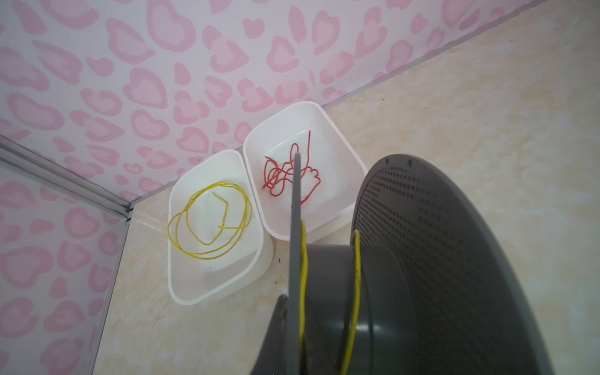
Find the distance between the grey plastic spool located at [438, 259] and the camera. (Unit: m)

0.092

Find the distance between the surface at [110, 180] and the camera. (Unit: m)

0.532

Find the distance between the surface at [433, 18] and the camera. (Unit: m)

0.416

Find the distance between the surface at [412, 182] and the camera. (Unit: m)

0.116

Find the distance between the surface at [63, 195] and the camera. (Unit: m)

0.485

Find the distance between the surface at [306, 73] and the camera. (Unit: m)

0.442

